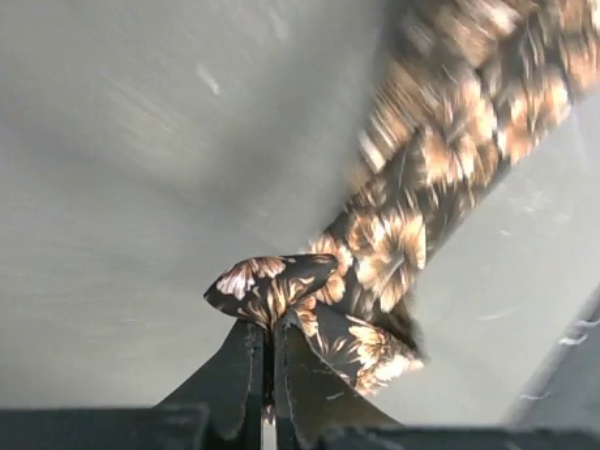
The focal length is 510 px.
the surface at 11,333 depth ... 181 mm
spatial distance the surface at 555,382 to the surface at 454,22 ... 264 mm
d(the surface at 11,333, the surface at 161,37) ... 121 mm
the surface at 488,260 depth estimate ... 283 mm
